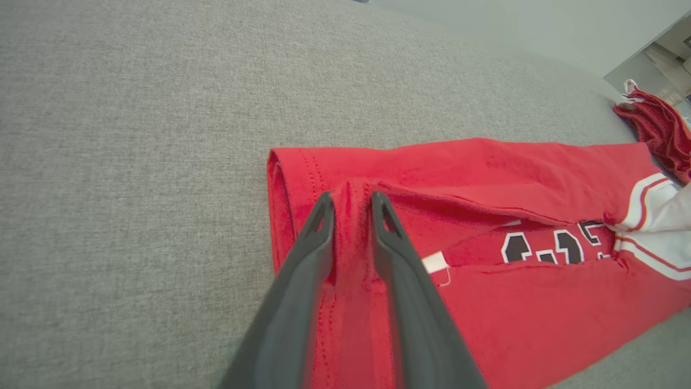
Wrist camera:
Operator: Of pixel (624, 334) and pixel (319, 16), which sits deeper in the scene?
Robot: pixel (319, 16)
Operator: Depth to pixel (521, 257), please. Report lengths in centimetres. A rough figure will do. Write numbers in words.
Robot: seventeen centimetres
Operator: Taking pixel (78, 95) as the reference, how far behind it is pixel (523, 180) in depth in centimetres? A rough figure will do. Write numbers in words.
Robot: six centimetres
Operator: Which one is closer to the lens, pixel (487, 85) or pixel (168, 74), in this image?
Robot: pixel (168, 74)
Operator: I'd like to know the distance between pixel (521, 257) and pixel (523, 180). Report lengths in centimetres. A rough figure will do. Write numbers in words.
Robot: six centimetres
